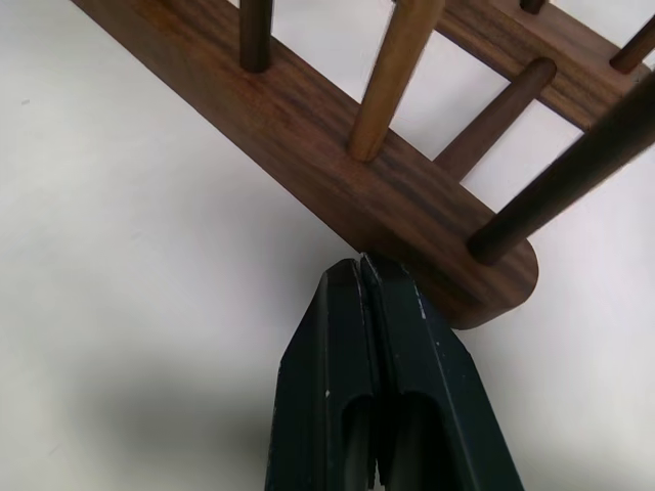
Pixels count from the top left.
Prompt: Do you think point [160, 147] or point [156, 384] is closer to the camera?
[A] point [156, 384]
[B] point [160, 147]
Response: A

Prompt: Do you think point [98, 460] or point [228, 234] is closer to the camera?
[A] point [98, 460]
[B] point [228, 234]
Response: A

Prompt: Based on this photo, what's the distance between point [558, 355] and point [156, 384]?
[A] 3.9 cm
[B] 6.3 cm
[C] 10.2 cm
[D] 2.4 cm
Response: C

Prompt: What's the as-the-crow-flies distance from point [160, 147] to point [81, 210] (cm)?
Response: 2.8 cm

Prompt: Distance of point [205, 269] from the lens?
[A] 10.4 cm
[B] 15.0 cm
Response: A

